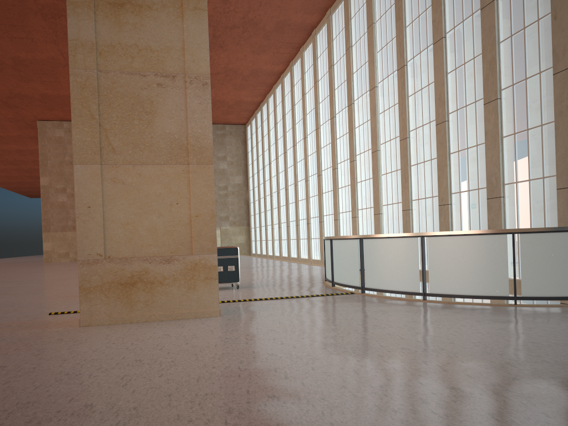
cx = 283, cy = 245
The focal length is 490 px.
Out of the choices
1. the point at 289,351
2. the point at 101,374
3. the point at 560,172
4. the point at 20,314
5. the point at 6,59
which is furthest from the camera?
the point at 6,59

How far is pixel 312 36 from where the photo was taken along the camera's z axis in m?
37.2

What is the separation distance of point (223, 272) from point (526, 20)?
1324 centimetres

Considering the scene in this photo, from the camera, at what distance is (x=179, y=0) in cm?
1118

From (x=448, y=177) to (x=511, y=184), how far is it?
3.69 metres

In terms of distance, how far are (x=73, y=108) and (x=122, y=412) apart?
7.79 m

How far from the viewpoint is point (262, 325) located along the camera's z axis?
32.5ft

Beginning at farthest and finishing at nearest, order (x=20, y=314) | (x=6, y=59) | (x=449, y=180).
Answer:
(x=6, y=59)
(x=449, y=180)
(x=20, y=314)

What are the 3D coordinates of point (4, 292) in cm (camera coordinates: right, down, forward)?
(-1143, 194, 2005)

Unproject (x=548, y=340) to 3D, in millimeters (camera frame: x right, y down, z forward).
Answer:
(4111, 1480, 7635)

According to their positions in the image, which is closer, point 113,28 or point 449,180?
point 113,28

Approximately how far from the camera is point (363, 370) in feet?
20.8

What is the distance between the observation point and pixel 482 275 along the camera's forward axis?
11.6 metres

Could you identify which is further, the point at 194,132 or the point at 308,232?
the point at 308,232

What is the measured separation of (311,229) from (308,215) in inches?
47.4

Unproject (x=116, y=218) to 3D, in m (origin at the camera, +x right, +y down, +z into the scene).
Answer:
(-3.71, -0.58, 10.86)

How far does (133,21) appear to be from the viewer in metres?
10.9

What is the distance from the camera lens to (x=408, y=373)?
6128 mm

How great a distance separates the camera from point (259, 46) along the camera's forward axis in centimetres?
3959

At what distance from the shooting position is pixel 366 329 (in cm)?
907

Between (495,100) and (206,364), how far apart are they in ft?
50.5

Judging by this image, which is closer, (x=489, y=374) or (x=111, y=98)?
(x=489, y=374)

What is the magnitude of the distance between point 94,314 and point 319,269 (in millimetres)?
17162
